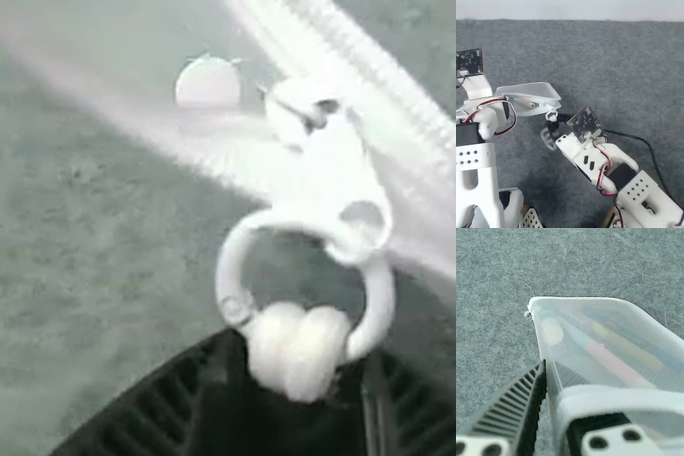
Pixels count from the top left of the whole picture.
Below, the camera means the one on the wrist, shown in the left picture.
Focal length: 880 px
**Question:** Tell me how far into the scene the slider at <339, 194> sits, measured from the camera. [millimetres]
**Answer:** About 133 millimetres.

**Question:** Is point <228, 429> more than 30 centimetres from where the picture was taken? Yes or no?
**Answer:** No.

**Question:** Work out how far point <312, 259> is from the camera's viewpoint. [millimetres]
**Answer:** About 288 millimetres.

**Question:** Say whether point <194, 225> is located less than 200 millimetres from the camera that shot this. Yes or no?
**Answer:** No.

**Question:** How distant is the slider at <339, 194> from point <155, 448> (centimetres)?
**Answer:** About 4.7 centimetres.

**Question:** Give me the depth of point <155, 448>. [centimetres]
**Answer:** About 10.8 centimetres.

